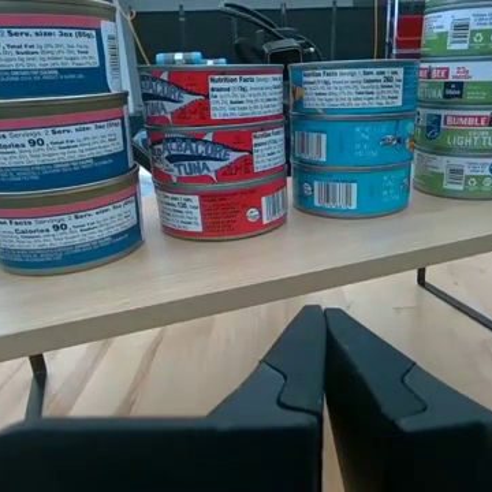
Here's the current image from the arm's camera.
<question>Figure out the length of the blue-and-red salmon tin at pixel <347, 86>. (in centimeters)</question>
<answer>7.6</answer>
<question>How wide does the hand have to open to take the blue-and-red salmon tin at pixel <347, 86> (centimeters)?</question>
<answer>3.0</answer>
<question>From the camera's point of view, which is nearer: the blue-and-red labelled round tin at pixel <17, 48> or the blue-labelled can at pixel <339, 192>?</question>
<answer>blue-and-red labelled round tin</answer>
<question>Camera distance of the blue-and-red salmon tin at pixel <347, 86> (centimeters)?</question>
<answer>25.7</answer>
